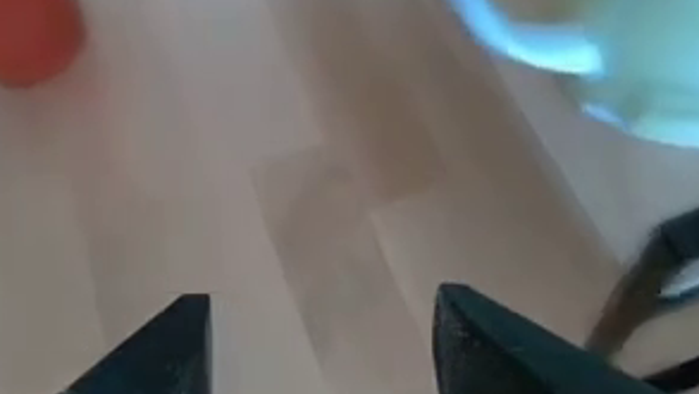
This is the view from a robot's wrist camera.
* **the spot at (673, 354) distance from lens:** 34.2 centimeters
* **the spot at (297, 349) to the spot at (673, 354) dist:** 15.8 centimeters
* **depth reading for the spot at (297, 349):** 35.0 centimeters
* **depth of the spot at (158, 125):** 41.8 centimeters
* **the spot at (282, 368) depth (from camera):** 34.6 centimeters
* **the spot at (58, 130) distance from lens:** 42.1 centimeters
